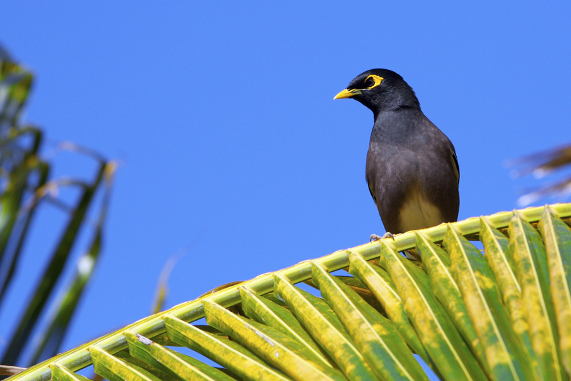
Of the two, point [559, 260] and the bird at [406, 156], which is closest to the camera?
Going with point [559, 260].
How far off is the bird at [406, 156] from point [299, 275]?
~31.3 centimetres
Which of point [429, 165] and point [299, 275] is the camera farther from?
The farther one is point [429, 165].
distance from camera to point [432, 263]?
43.6 centimetres, roughly.
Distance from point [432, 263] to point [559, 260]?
The distance is about 5.7 centimetres.
